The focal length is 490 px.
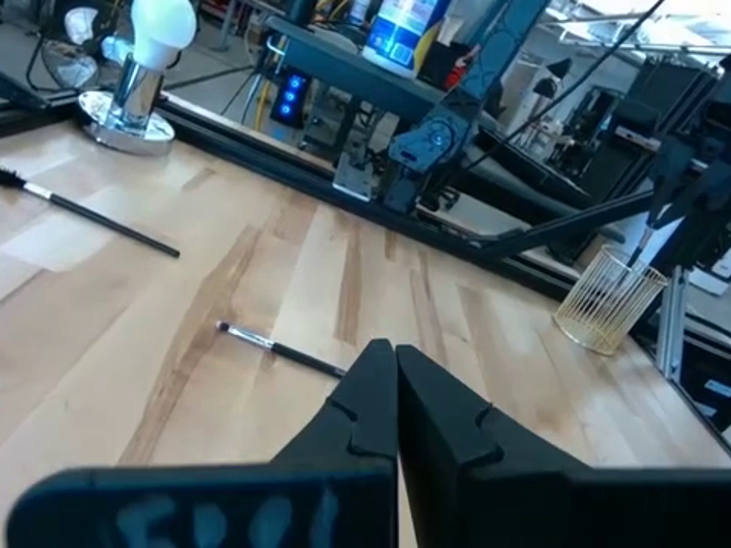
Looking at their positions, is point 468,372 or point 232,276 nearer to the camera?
point 232,276

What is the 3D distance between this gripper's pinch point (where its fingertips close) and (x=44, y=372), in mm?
209

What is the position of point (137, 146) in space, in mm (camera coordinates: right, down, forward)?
(-230, -128, 491)

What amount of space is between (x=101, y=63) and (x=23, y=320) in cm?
301.0

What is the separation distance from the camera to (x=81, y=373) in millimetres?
244

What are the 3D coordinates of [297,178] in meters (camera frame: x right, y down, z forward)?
(-0.083, -0.116, 0.601)

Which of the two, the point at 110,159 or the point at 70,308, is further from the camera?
the point at 110,159

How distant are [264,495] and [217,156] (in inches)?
23.53

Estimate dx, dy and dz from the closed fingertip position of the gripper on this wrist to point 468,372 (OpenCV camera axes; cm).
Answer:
(7.7, 6.1, 29.8)

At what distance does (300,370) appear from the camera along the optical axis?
318 millimetres

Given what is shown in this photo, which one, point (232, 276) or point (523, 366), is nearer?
point (232, 276)

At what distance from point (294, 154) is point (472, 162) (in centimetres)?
40.0

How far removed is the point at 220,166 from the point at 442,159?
0.26 metres

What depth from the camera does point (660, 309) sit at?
0.64 m

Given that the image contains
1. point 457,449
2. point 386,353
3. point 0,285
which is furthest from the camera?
point 0,285

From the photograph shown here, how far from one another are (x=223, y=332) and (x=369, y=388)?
10.09 inches

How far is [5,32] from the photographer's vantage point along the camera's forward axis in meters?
3.22

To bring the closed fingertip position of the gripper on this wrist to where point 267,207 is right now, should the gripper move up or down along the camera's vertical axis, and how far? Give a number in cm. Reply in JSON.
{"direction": "up", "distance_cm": 9.0}

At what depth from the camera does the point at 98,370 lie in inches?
9.86

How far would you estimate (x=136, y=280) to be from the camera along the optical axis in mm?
325

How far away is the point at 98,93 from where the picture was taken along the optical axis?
1.678 feet

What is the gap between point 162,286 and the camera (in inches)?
13.09

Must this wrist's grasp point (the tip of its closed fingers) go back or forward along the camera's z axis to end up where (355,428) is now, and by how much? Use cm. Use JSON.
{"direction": "back", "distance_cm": 4.2}

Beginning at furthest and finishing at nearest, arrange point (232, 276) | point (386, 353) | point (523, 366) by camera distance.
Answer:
point (523, 366) > point (232, 276) > point (386, 353)

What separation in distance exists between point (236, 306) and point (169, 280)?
49mm

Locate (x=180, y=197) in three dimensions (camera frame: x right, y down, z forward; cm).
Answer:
(-17.3, -7.2, 45.8)

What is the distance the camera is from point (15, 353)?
0.24 metres
